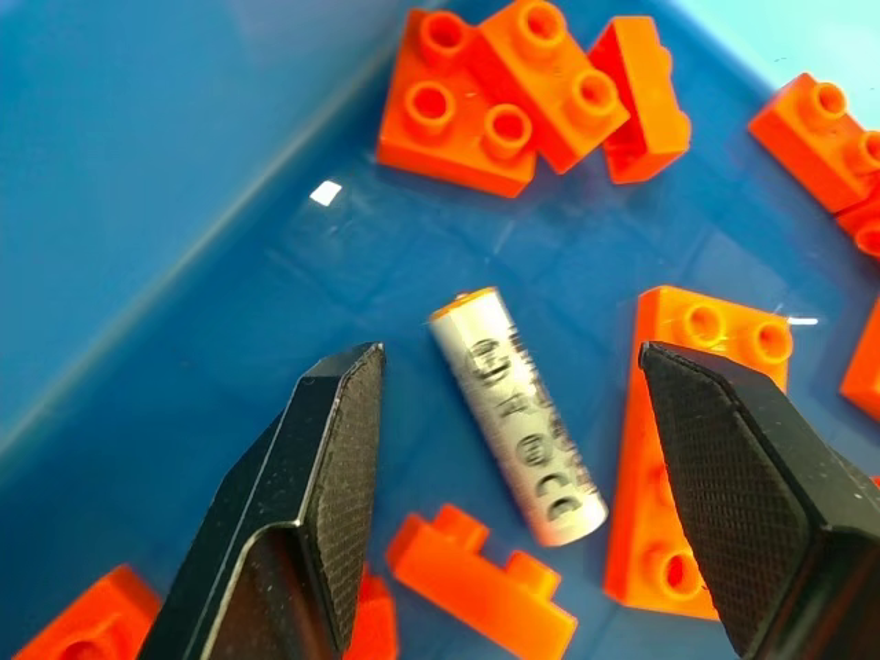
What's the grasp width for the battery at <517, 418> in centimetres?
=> 1.5 centimetres
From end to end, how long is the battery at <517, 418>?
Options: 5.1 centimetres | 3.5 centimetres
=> 5.1 centimetres
